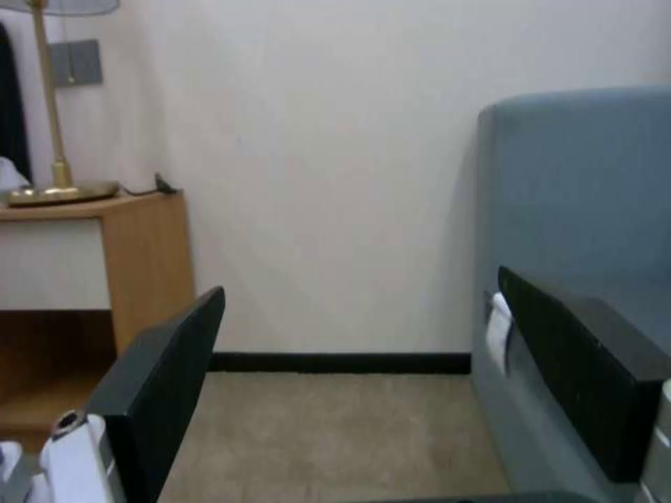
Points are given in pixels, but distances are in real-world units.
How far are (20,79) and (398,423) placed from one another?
129.0cm

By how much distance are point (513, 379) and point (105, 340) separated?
1146mm

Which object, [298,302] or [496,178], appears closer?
[496,178]

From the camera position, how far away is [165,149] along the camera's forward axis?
100.1 cm

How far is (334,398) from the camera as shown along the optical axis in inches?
37.31

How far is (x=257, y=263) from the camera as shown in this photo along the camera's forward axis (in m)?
1.03

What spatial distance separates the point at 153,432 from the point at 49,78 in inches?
39.68

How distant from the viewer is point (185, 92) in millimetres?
968

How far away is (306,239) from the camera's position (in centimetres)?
100.3

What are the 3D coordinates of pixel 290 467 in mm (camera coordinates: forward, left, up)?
(750, 97, -360)

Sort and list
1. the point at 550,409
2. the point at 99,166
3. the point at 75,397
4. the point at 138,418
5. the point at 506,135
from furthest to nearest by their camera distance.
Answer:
the point at 99,166
the point at 75,397
the point at 506,135
the point at 550,409
the point at 138,418

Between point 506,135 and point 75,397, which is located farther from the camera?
point 75,397

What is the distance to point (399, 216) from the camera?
3.166ft

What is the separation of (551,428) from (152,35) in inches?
44.38

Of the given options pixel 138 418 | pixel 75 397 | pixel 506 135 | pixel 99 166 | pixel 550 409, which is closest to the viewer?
pixel 138 418

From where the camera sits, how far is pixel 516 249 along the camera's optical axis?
767 mm

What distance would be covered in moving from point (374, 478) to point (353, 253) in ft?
1.47

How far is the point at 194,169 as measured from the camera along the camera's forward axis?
1002 millimetres

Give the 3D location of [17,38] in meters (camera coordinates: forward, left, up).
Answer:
(0.982, 0.908, 0.450)

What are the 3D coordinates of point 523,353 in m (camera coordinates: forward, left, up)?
(0.523, -0.288, -0.121)

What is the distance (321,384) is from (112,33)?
3.142ft

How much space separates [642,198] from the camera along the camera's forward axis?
2.335 feet
